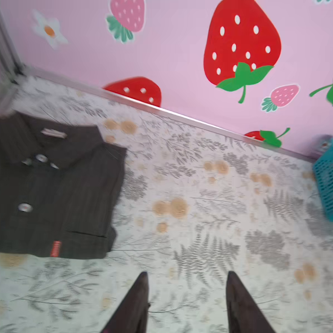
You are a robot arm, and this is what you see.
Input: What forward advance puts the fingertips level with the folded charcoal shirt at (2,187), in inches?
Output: Approx. 7.8 in
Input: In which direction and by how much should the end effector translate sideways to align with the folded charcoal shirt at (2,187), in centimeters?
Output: Left: 29.5 cm
